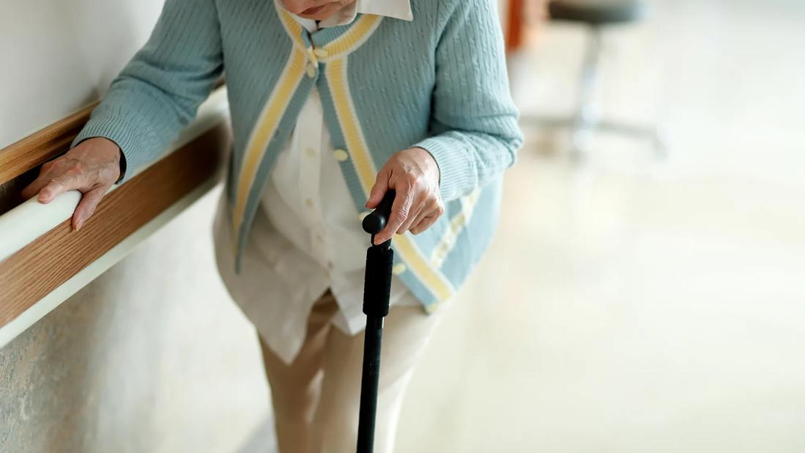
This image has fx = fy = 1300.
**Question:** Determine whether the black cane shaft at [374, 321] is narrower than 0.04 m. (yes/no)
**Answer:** Yes

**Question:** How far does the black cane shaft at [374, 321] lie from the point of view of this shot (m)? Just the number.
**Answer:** 2.25

